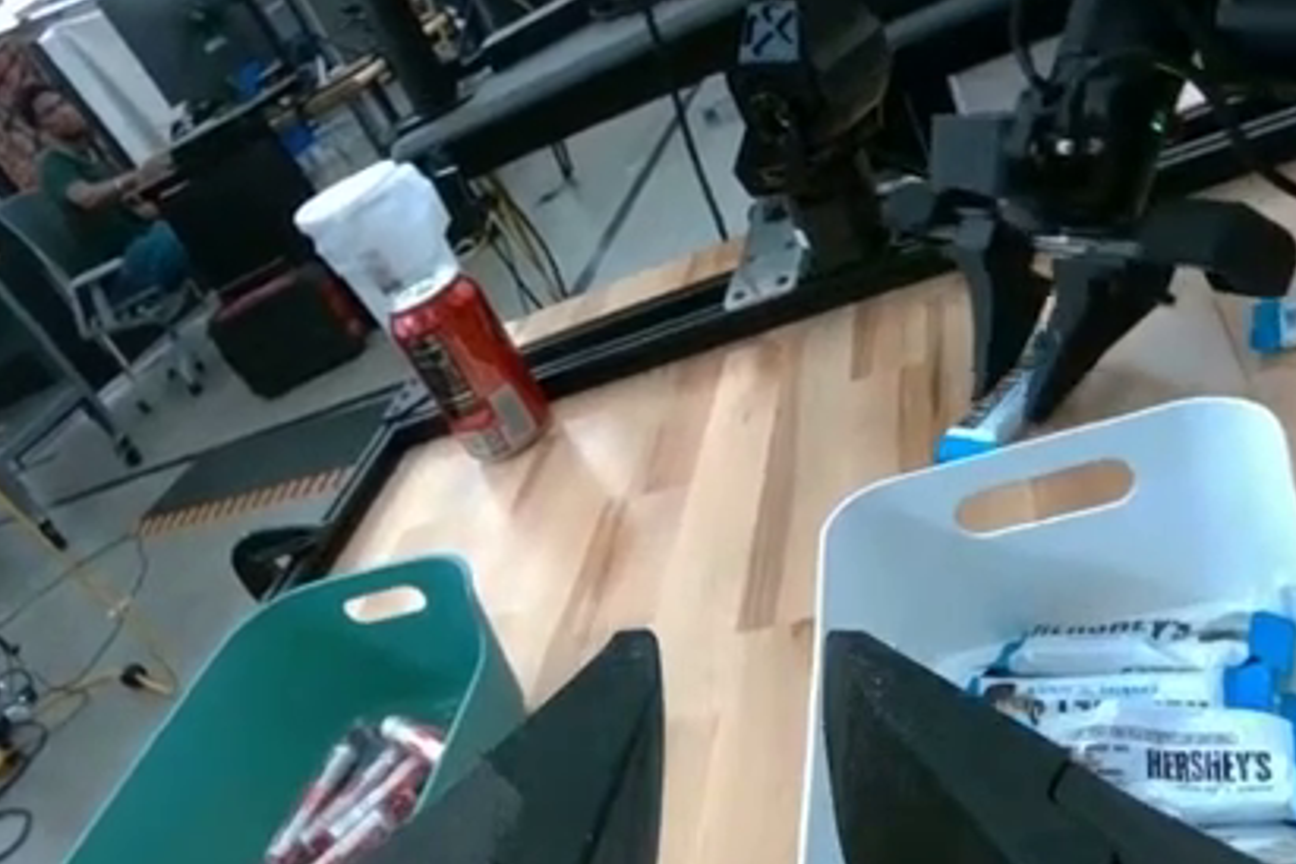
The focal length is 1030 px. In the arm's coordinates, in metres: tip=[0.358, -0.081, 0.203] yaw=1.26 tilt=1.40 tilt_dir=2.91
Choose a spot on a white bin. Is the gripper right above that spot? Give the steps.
White bin: pixel (1199, 543)
Going straight down, the gripper lands: below the image
Error right in the image ≈ 0.110 m
Error up in the image ≈ 0.190 m
Image right, in the arm's axes = (cos(yaw), sin(yaw)) = (cos(1.26), sin(1.26)) = (0.306, 0.952)
Image up, in the arm's axes = (-sin(yaw), cos(yaw)) = (-0.952, 0.306)
Move = error right × image right + error up × image up = 0.110 × (0.306, 0.952) + 0.190 × (-0.952, 0.306) = (-0.147, 0.163) m
Target = tip + move = (0.358, -0.081) + (-0.147, 0.163) = (0.211, 0.082) m
Distance to move = √((-0.147)² + 0.163²) = 0.219 m
Lined up (within 0.02 m)? 0.219 ≥ 0.02, so no
